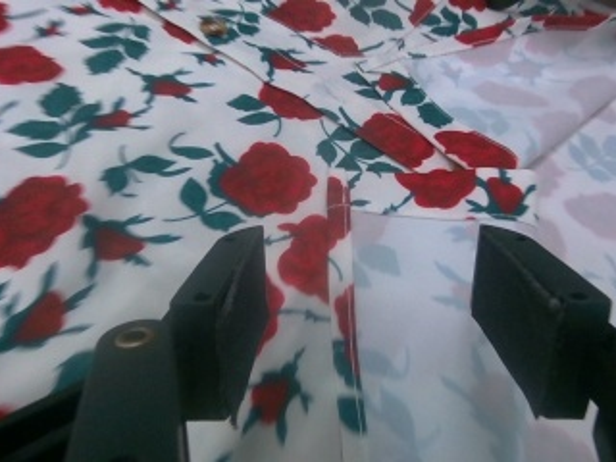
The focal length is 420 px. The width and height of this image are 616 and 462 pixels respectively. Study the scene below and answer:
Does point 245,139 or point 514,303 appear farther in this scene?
point 245,139

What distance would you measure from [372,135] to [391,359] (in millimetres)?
92

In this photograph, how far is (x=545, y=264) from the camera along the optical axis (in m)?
0.079

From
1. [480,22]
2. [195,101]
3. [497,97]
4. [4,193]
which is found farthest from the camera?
[480,22]

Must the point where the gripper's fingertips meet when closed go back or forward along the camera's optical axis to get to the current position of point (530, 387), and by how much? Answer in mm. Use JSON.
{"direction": "back", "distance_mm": 37}

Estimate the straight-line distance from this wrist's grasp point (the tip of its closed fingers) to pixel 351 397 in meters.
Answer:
0.040

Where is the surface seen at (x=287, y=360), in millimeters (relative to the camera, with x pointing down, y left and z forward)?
(38, 6, 122)

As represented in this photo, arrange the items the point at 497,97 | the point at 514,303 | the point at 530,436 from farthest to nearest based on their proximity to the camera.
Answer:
the point at 497,97, the point at 530,436, the point at 514,303

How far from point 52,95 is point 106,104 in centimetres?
2.1

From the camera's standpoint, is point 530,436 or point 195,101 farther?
point 195,101

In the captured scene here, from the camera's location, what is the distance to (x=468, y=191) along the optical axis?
0.161 meters

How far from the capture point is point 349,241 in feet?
0.478

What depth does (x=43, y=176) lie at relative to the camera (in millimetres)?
149

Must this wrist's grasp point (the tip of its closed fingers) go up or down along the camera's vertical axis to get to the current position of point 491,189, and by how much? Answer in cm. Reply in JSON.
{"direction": "up", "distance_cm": 2.4}

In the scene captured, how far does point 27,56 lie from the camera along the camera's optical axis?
0.180 metres

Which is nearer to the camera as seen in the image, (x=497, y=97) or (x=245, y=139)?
(x=245, y=139)

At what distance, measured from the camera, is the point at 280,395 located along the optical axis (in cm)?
11.6

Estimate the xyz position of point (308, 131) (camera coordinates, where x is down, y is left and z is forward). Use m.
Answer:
(-0.041, -0.001, 0.172)

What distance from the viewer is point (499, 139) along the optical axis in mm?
179

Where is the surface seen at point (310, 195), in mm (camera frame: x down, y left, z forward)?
(-13, -1, 155)

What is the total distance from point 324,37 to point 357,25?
0.072 ft

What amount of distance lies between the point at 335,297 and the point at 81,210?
0.290 feet

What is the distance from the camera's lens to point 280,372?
0.120 metres

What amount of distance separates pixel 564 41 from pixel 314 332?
0.223m

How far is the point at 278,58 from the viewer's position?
0.194 m

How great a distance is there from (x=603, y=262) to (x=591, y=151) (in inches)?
2.41

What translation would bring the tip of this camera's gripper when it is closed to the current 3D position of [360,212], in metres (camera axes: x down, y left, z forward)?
(-0.014, -0.004, 0.040)
